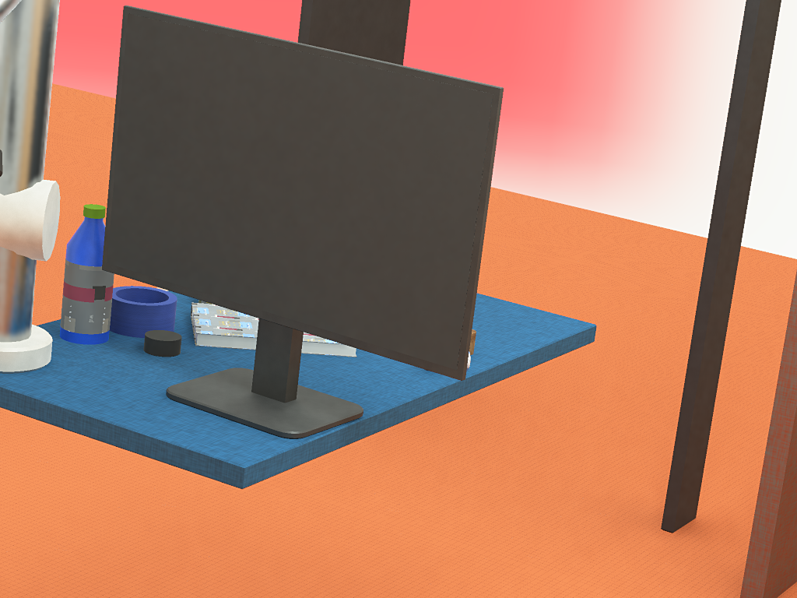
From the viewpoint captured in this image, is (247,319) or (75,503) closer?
(247,319)

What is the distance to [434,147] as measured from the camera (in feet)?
8.06

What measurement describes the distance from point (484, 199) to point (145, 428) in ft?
1.67

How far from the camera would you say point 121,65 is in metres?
2.71

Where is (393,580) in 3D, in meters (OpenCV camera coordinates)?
(-0.010, 0.559, 4.072)

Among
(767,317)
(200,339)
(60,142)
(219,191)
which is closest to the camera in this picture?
(219,191)

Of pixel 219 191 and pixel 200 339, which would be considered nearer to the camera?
pixel 219 191

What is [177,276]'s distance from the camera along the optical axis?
271.1 cm

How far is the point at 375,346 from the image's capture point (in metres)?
2.55

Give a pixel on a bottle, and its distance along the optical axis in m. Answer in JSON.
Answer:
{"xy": [86, 283], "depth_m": 2.809}

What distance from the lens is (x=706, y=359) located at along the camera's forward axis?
442.5cm

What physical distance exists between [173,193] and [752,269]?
4.64m

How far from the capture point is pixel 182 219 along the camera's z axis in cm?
269.1

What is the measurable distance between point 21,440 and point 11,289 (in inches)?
78.18

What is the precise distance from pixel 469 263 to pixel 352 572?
5.722 feet

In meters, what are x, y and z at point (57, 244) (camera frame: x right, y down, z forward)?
(-1.046, -0.166, 6.295)

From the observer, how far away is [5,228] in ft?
8.62

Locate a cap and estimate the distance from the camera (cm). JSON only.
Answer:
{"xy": [163, 343], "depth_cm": 281.4}

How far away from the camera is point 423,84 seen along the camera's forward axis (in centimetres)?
245.1
